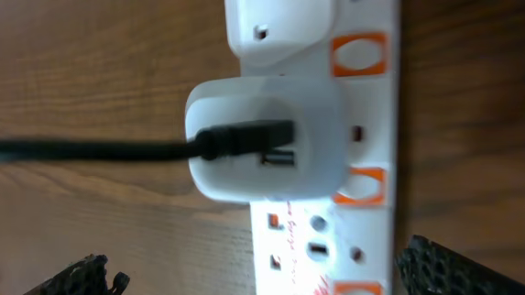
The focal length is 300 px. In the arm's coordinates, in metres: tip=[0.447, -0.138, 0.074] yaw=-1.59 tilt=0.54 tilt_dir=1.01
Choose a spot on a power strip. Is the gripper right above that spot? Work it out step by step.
Power strip: pixel (325, 39)
Spot straight below the gripper: (293, 221)
Error right in the image ≈ 0.012 m
Error up in the image ≈ 0.079 m
Image right, in the arm's axes = (cos(yaw), sin(yaw)) = (cos(-1.59), sin(-1.59)) = (-0.019, -1.000)
Image up, in the arm's axes = (-sin(yaw), cos(yaw)) = (1.000, -0.019)
Move = error right · image right + error up · image up = 0.012 · (-0.019, -1.000) + 0.079 · (1.000, -0.019) = (0.079, -0.014) m
New position = tip + move = (0.447, -0.138) + (0.079, -0.014) = (0.526, -0.152) m
Length of the move = √(0.079² + (-0.014)²) = 0.080 m
Lined up (within 0.02 m)? 0.080 ≥ 0.02, so no
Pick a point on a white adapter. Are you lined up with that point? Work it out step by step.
White adapter: pixel (246, 178)
Spot straight below the gripper: (293, 221)
Error right in the image ≈ -0.009 m
Error up in the image ≈ 0.027 m
Image right, in the arm's axes = (cos(yaw), sin(yaw)) = (cos(-1.59), sin(-1.59)) = (-0.019, -1.000)
Image up, in the arm's axes = (-sin(yaw), cos(yaw)) = (1.000, -0.019)
Move = error right · image right + error up · image up = -0.009 · (-0.019, -1.000) + 0.027 · (1.000, -0.019) = (0.027, 0.008) m
New position = tip + move = (0.447, -0.138) + (0.027, 0.008) = (0.474, -0.130) m
Length of the move = √(0.027² + 0.008²) = 0.028 m
Lined up (within 0.02 m)? 0.028 ≥ 0.02, so no
